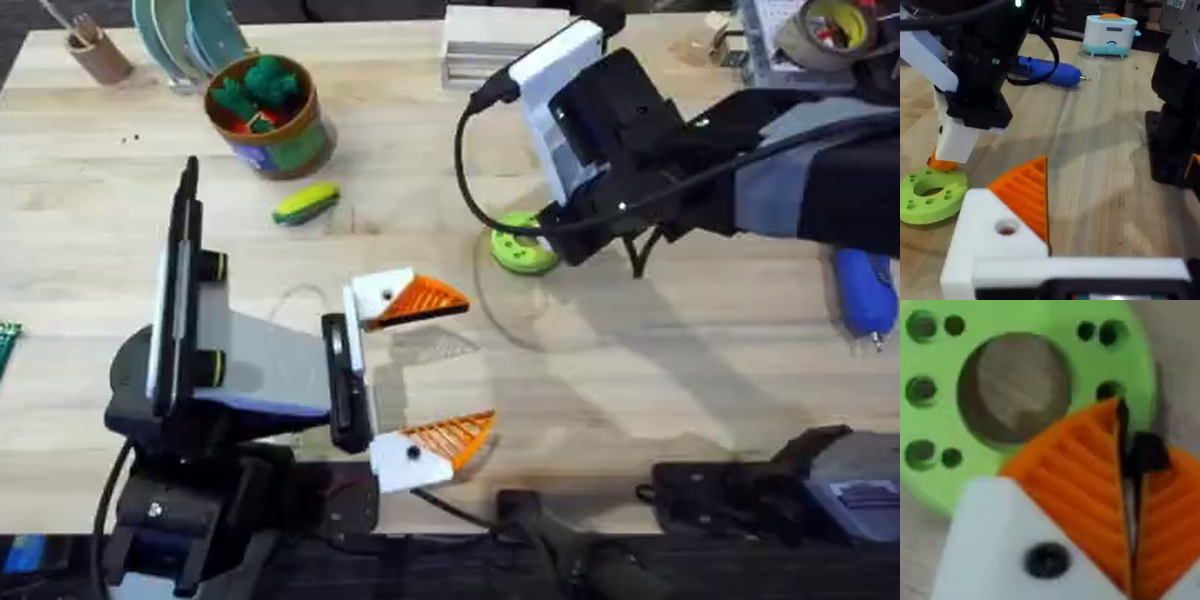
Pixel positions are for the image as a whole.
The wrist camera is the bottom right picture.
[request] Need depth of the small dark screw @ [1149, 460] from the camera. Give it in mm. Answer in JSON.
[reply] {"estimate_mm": 175}
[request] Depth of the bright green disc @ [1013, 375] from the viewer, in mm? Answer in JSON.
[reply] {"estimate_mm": 219}
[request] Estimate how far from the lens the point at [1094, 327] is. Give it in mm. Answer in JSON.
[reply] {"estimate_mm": 186}
